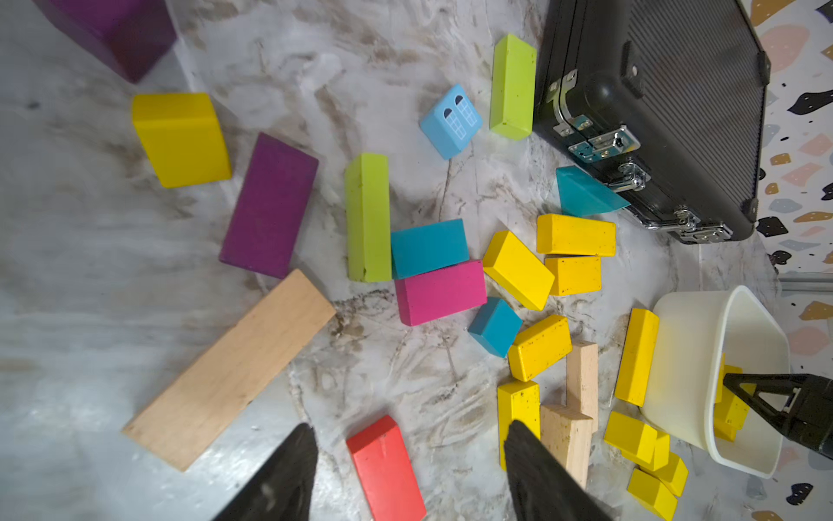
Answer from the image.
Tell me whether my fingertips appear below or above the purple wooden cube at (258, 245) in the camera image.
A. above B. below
B
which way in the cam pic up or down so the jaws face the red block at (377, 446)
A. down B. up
A
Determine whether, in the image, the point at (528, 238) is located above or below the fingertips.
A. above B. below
A
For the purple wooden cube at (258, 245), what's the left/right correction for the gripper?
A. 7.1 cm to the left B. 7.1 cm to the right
A
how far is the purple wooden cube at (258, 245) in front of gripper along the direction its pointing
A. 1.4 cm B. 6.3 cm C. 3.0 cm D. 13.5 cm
B
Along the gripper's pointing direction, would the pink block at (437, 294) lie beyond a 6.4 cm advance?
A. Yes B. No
A
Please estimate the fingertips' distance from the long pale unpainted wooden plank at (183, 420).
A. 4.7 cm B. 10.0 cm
B
